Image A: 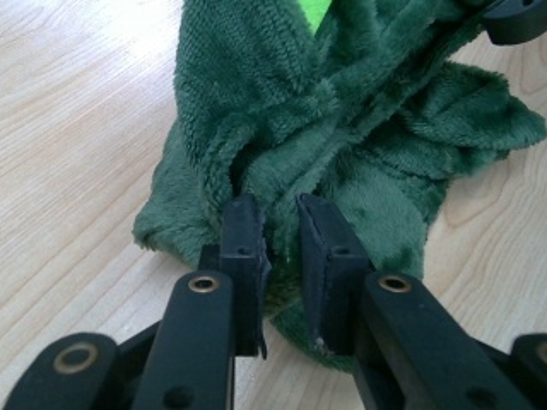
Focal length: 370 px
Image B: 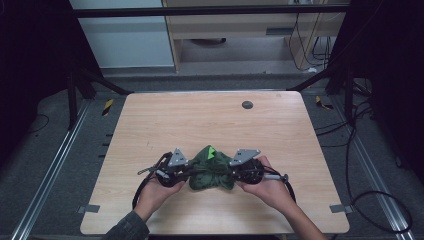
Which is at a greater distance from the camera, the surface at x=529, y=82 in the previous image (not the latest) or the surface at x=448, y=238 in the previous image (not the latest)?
The surface at x=529, y=82 in the previous image (not the latest), by depth.
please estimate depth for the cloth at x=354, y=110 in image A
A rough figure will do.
It's about 0.12 metres away.
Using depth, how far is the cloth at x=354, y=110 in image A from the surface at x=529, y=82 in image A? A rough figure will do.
0.15 metres or so.
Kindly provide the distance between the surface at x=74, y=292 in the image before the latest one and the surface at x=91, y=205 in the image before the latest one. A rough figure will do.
0.04 metres or so.
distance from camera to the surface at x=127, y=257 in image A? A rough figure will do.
About 0.16 metres from the camera.
